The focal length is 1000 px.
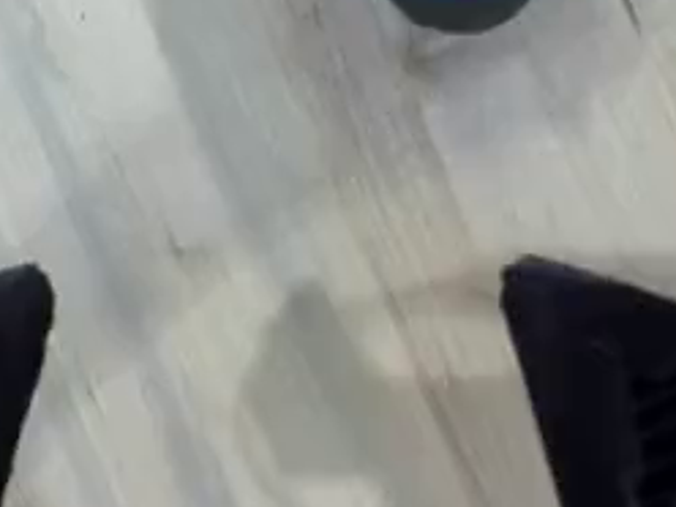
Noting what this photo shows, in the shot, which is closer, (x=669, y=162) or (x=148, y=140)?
(x=669, y=162)

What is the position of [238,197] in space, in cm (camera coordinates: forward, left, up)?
(42.4, 4.3, 2.4)

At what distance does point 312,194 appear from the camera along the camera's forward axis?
0.419 metres

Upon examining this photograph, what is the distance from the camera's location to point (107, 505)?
44.2cm

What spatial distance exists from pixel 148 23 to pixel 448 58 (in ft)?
0.427

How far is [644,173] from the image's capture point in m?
0.398

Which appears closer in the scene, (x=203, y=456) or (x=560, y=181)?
(x=560, y=181)

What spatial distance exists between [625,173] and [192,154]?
178 millimetres

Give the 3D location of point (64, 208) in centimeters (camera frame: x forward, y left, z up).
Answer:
(43.7, 12.2, 2.0)

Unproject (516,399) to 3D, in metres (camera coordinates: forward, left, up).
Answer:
(0.411, -0.071, -0.059)

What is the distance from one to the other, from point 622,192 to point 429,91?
0.086m

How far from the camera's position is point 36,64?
0.435m

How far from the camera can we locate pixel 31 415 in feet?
1.458

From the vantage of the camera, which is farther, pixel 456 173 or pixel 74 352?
pixel 74 352

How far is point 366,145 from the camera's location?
1.360 ft

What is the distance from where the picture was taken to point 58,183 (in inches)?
17.19

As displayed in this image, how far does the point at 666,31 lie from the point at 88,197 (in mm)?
249

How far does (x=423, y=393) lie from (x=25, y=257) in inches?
7.31

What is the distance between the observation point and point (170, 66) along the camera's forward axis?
1.396 feet

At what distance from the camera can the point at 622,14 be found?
1.299ft

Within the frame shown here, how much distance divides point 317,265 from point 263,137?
0.059m
